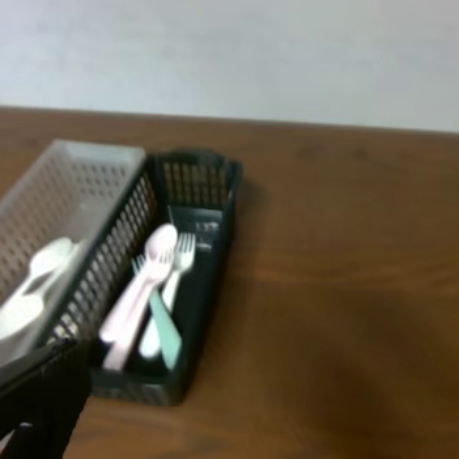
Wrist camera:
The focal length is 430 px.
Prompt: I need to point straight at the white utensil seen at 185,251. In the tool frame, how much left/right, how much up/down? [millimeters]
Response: 123 mm left, 177 mm down

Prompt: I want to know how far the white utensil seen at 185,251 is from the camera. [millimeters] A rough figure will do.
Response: 519 mm

